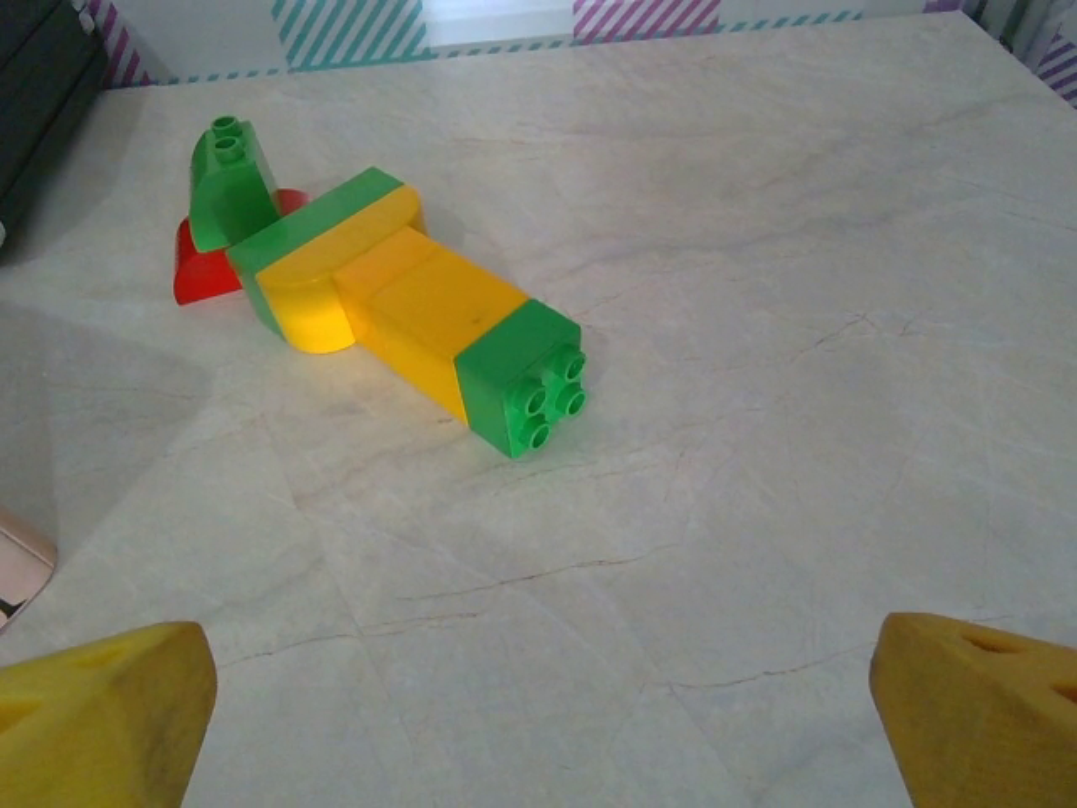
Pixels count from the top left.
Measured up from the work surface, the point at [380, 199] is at 3.2cm.
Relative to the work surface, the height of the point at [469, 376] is 2.8cm.
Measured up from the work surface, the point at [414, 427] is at 0.0cm.
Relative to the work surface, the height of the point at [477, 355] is 3.1cm.
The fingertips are 6.7cm off the work surface.
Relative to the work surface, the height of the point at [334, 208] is 3.2cm.
